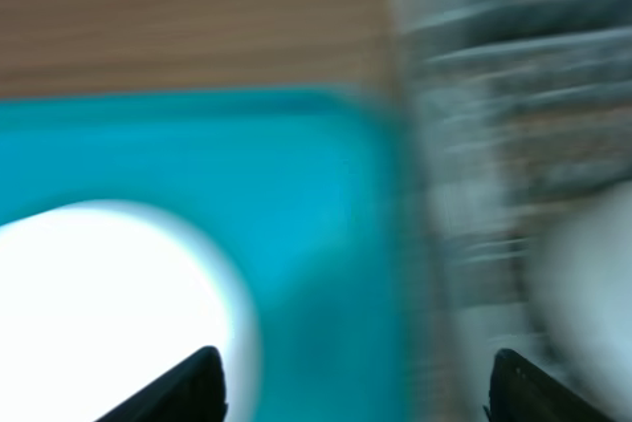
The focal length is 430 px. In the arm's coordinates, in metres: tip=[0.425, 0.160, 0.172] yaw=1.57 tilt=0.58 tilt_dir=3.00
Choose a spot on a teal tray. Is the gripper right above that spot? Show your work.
Teal tray: pixel (272, 163)
Where the gripper would land: (329, 310)
Offset right in the picture ≈ -0.039 m
Offset up in the picture ≈ 0.092 m
Picture right, in the arm's axes = (cos(yaw), sin(yaw)) = (cos(1.57), sin(1.57)) = (0.001, 1.000)
Picture up, in the arm's axes = (-sin(yaw), cos(yaw)) = (-1.000, 0.001)
Move = offset right * picture right + offset up * picture up = -0.039 * (0.001, 1.000) + 0.092 * (-1.000, 0.001) = (-0.092, -0.039) m
Goal = tip + move = (0.425, 0.160) + (-0.092, -0.039) = (0.333, 0.121) m
Distance to move = sqrt((-0.092)^2 + (-0.039)^2) = 0.100 m
Lined up (within 0.02 m)? 0.100 >= 0.02, so no
